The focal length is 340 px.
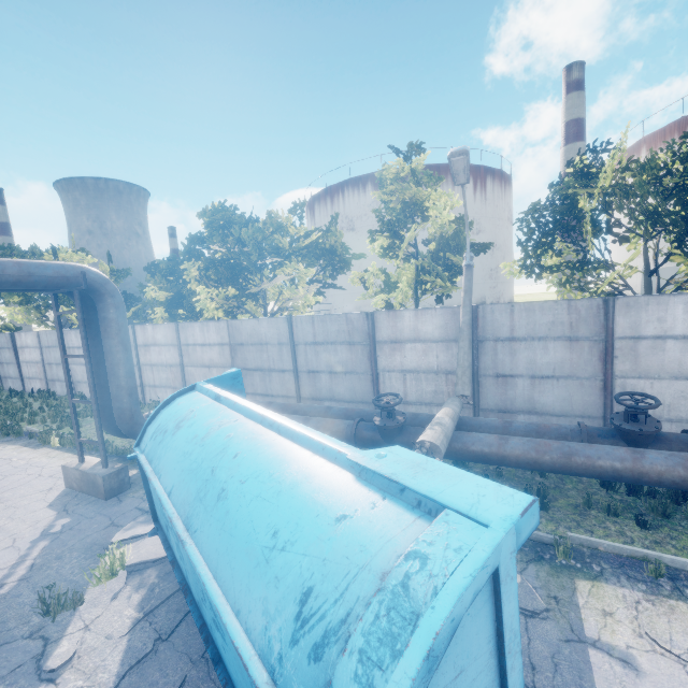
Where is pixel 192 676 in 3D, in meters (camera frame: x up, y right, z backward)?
(-3.69, -1.68, -3.82)

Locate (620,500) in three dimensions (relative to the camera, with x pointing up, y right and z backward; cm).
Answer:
(-294, 521, -647)

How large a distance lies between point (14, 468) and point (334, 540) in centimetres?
1253

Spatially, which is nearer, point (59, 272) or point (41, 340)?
point (59, 272)

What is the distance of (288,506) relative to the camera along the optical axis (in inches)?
103

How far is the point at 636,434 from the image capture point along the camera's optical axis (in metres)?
6.16

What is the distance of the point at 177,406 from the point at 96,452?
759 centimetres

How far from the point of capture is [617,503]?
596 cm

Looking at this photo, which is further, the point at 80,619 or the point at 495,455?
the point at 495,455

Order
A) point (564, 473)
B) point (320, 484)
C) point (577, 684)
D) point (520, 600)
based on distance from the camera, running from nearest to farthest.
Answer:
1. point (320, 484)
2. point (577, 684)
3. point (520, 600)
4. point (564, 473)

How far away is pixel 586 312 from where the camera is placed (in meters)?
8.03

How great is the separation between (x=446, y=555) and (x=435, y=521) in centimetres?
23

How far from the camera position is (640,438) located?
6160 mm

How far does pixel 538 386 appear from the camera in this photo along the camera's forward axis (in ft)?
28.5

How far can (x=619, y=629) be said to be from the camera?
13.3 ft

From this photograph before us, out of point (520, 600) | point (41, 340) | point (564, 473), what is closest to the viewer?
point (520, 600)

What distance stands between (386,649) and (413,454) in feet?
4.31

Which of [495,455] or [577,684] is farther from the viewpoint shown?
[495,455]

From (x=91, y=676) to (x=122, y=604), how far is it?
1.03m

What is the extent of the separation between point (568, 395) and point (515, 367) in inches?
52.4

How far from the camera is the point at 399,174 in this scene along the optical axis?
14336mm

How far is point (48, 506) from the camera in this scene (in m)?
7.74

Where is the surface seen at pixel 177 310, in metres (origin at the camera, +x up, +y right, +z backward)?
(1.77, -8.67, -17.95)
